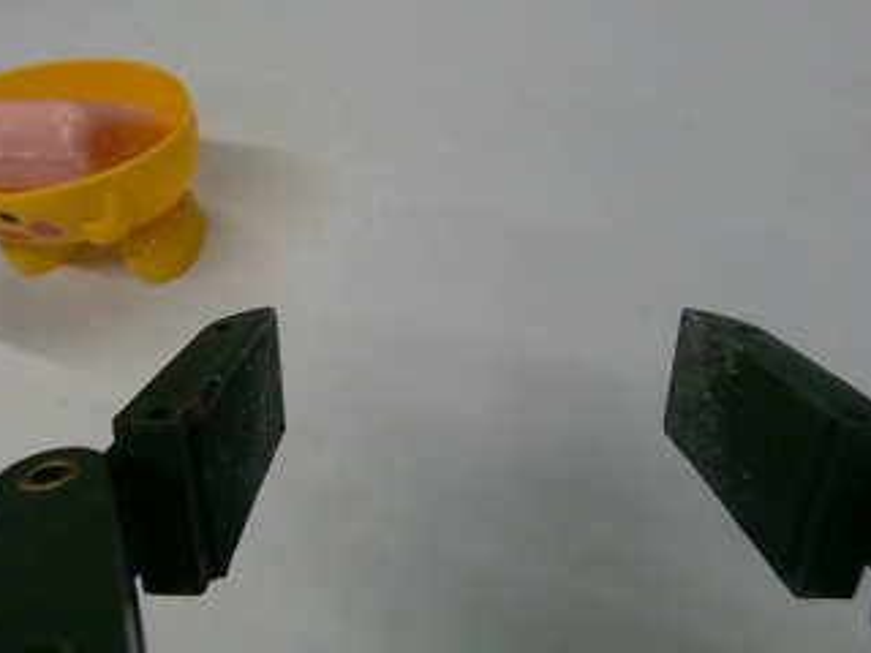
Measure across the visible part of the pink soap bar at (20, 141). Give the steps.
Actual size ≈ 2.6 cm
Edge pixels: (20, 102), (20, 189)
Apparent size = 189 − 102 = 87 px
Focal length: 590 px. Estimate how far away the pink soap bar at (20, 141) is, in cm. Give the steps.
Depth = focal length × actual size / apparent size = 590 × 2.6 / 87 = 17.6 cm
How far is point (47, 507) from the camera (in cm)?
6.1
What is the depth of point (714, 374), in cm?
9.1
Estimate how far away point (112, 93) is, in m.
0.228
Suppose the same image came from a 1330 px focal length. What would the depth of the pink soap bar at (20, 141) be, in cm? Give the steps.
Depth = focal length × actual size / apparent size = 1330 × 2.6 / 87 = 39.7 cm
